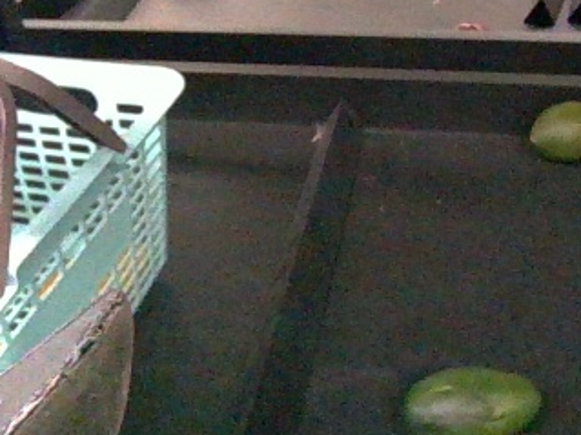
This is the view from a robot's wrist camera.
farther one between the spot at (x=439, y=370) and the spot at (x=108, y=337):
the spot at (x=439, y=370)
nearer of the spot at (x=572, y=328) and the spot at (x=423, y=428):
the spot at (x=423, y=428)
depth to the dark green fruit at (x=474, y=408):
51.6 centimeters
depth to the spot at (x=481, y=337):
61.4 centimeters
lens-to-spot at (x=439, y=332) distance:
62.6 centimeters
